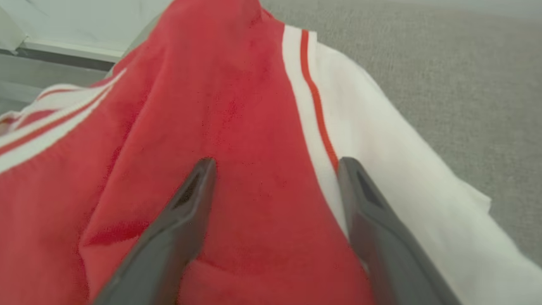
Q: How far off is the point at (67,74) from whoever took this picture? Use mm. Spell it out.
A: six hundred nineteen millimetres
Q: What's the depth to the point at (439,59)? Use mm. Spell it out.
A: two hundred four millimetres
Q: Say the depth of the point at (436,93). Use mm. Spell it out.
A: one hundred eighty-five millimetres
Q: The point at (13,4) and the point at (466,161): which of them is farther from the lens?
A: the point at (13,4)
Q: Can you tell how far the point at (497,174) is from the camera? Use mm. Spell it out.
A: one hundred fifty millimetres
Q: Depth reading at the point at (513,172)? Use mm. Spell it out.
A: one hundred forty-nine millimetres
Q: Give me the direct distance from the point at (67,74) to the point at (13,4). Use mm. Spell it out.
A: one hundred fifty-two millimetres
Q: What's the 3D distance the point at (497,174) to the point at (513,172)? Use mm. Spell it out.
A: eight millimetres
